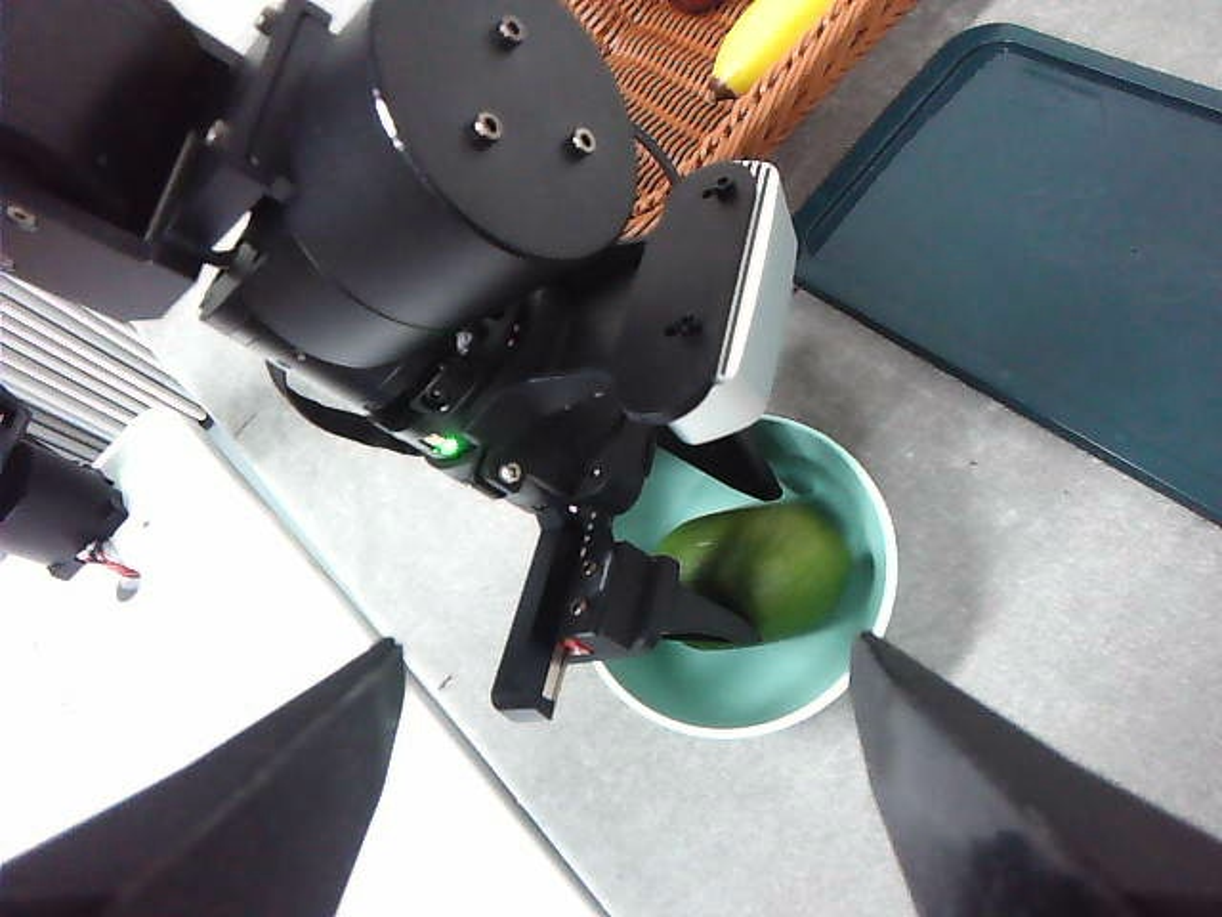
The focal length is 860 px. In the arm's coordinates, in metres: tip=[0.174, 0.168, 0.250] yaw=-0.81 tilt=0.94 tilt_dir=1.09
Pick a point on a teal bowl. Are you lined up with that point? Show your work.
Teal bowl: pixel (745, 692)
Spot straight below the gripper: (881, 826)
Offset right in the picture ≈ -0.041 m
Offset up in the picture ≈ 0.046 m
Picture right, in the arm's axes = (cos(yaw), sin(yaw)) = (cos(-0.81), sin(-0.81)) = (0.689, -0.724)
Picture up, in the arm's axes = (-sin(yaw), cos(yaw)) = (0.724, 0.689)
Move = offset right × picture right + offset up × picture up = -0.041 × (0.689, -0.724) + 0.046 × (0.724, 0.689) = (0.005, 0.061) m
Goal = tip + move = (0.174, 0.168) + (0.005, 0.061) = (0.179, 0.229) m
Length of the move = √(0.005² + 0.061²) = 0.061 m
Lined up (within 0.02 m)? 0.061 ≥ 0.02, so no
